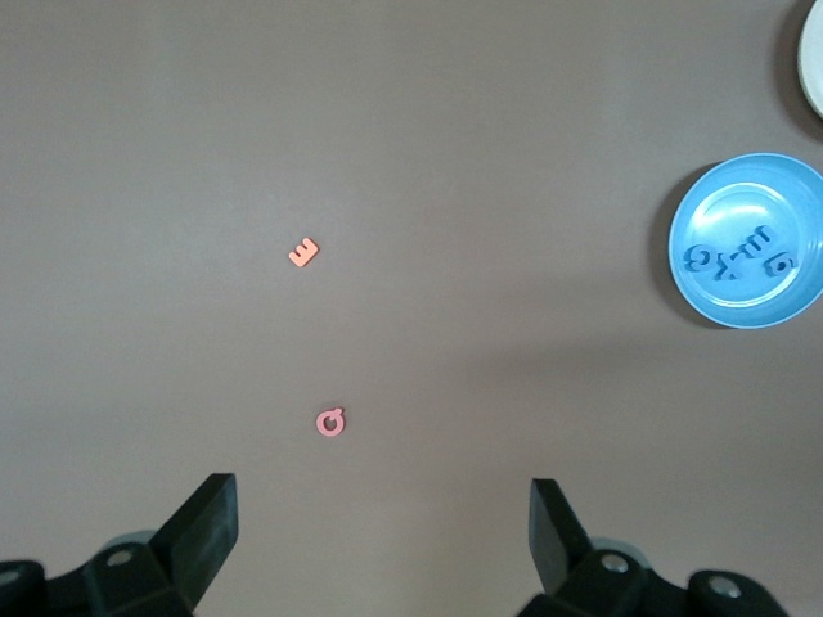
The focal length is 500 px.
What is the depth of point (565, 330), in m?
0.60
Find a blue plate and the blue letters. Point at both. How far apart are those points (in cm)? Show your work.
Blue plate: pixel (728, 199), depth ~ 57.6 cm
Blue letters: pixel (729, 268), depth ~ 58.3 cm
Gap in the image plane ~ 7.9 cm
Depth gap = 58.3 - 57.6 = 0.7 cm
Total distance = sqrt(gap in the image plane**2 + depth gap**2) = sqrt(7.9**2 + 0.7**2) = 7.9 cm
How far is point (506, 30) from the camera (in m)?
0.56
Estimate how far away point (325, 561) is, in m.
0.64
